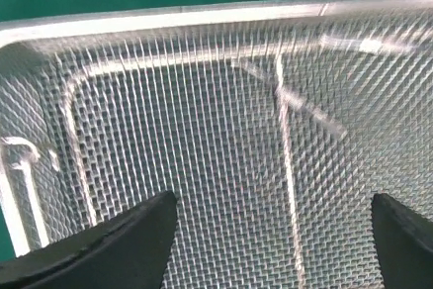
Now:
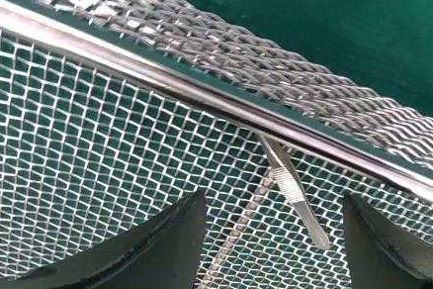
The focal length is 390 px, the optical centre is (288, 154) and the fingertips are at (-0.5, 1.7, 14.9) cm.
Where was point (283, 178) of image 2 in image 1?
[284, 94]
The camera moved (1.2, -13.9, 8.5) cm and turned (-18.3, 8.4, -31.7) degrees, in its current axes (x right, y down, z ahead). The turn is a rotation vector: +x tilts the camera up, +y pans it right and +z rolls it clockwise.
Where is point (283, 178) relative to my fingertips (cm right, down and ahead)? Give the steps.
Match in image 1: (284, 94)
Lens distortion: small
Corrected for the turn = (284, 94) rotated by (18.3, -8.4, 31.7) degrees = (298, -48)
Parallax in y = -48 - 178 = -226 px
Pixels from centre = -48 - 154 = -202 px
Depth = (focal length × move down - pixels from centre × move ahead) / parallax = (390 × (-13.9) - (-202) × 8.5) / (-226) = (-5421 - (-1717)) / (-226) = -3704 / (-226) = 16.4 cm
Right of the camera = (x - centre x) × depth / focal length = (283 - 288) × 16.4 / 390 = -0.2 cm
Down from the camera = (y - centre y) × depth / focal length = (178 - 154) × 16.4 / 390 = 1.0 cm
Offset = (right, down, depth) - fingertips = (-0.2, 1.0, 16.4) - (-0.5, 1.7, 14.9) = (0.3, -0.7, 1.5) cm
Between the fingers? maybe
